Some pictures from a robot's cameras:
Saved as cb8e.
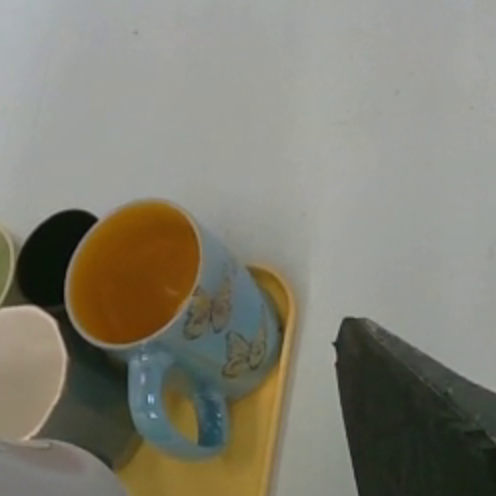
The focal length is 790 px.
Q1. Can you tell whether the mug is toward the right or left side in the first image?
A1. Left

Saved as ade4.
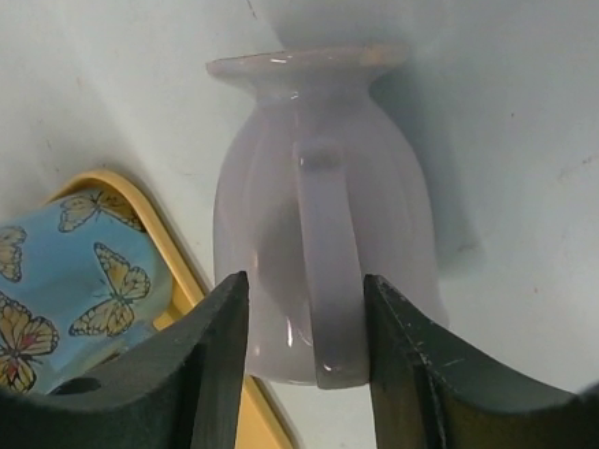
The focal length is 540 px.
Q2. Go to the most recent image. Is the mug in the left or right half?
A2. Left

